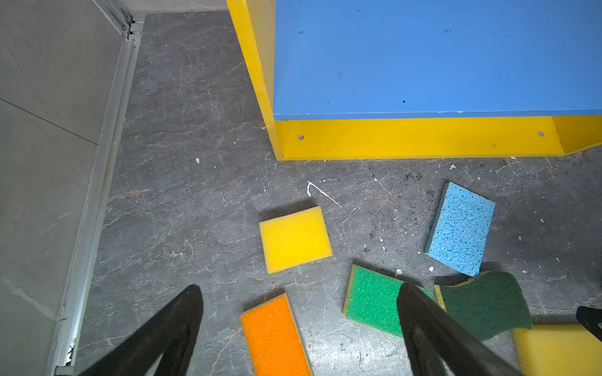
### Given a 1.4 inches finger opening, is the light blue sponge at <465, 212> narrow enough?
no

### If the robot picked up the orange sponge at <277, 350>, would it need to carry it left or right to reach the bright green sponge at <373, 290>?
right

### For the orange sponge at <277, 350> to end up at the light blue sponge at <465, 212>, does it shift right or left?
right

### Does the yellow sponge at <295, 240> come in narrower than 2 inches?
no

### The bright green sponge at <373, 290> is the goal: which vertical direction on screen gets the light blue sponge at <465, 212> there?
down

